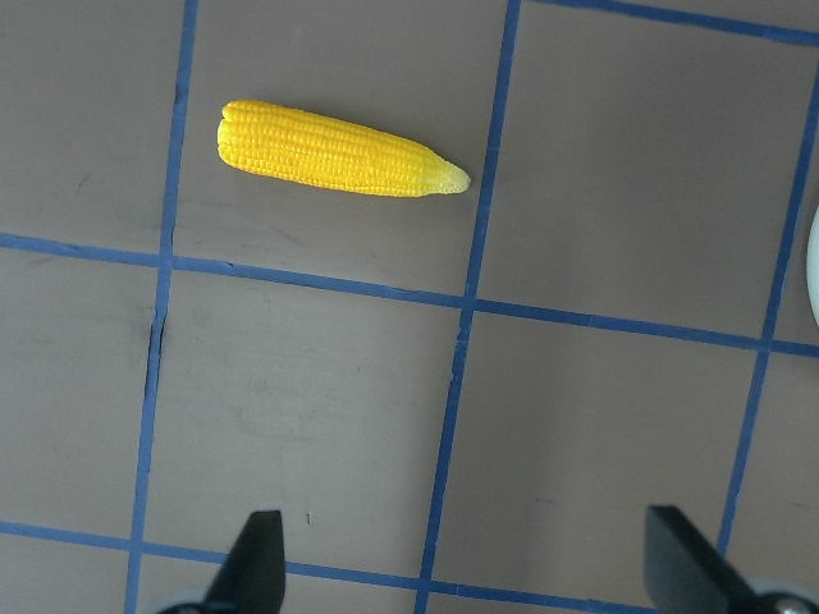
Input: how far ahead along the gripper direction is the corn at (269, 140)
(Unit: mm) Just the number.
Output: 271
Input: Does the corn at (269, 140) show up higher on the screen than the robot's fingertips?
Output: yes
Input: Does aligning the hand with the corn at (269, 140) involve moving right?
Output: no
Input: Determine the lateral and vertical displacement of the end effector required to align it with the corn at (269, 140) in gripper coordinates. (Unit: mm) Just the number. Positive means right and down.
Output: (-113, -148)
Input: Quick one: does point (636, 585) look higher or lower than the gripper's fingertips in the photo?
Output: lower
